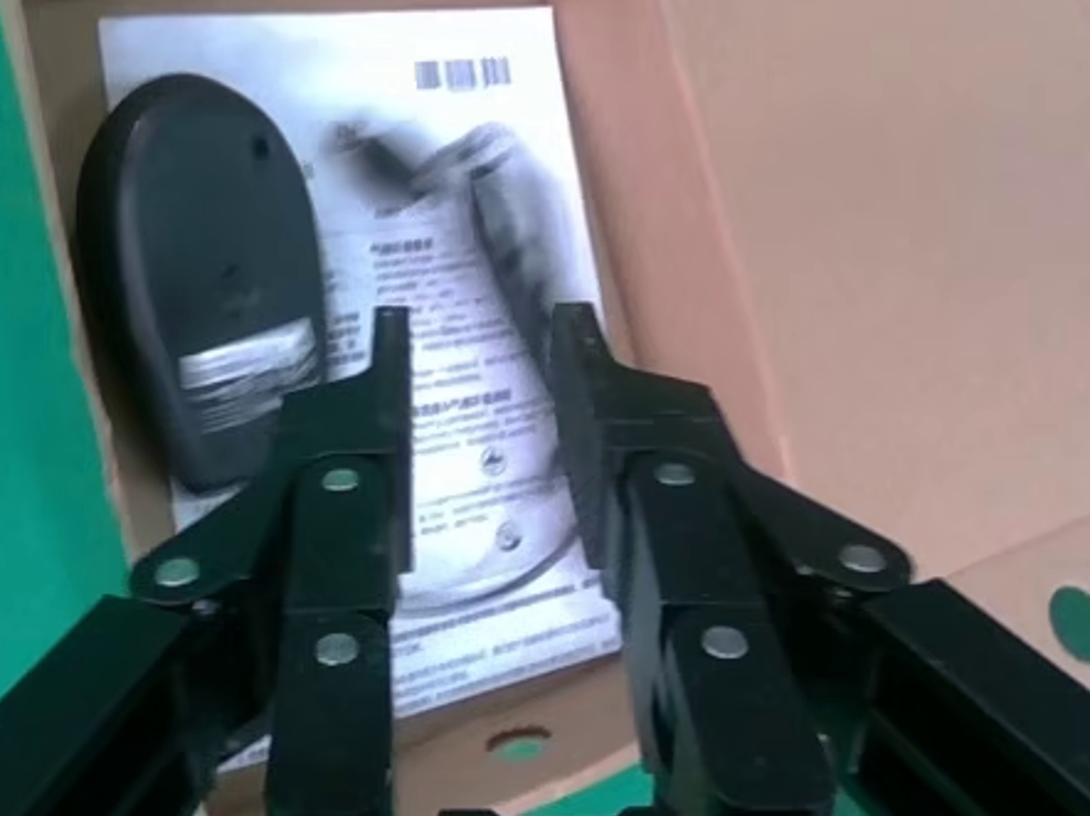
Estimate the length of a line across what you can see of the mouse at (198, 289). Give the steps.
True size ≈ 6.0 cm
Edges: (86, 315), (322, 262)
Size in pixels = √((322 - 86)² + (315 - 262)²) = 242 px
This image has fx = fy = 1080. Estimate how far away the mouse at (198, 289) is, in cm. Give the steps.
Depth = focal length · true size / size in pixels = 1080 · 6.0 / 242 = 26.8 cm
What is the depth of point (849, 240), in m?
0.317
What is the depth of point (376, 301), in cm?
31.1
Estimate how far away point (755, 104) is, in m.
0.310
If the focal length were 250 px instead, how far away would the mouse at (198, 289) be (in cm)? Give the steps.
Depth = focal length · true size / size in pixels = 250 · 6.0 / 242 = 6.2 cm
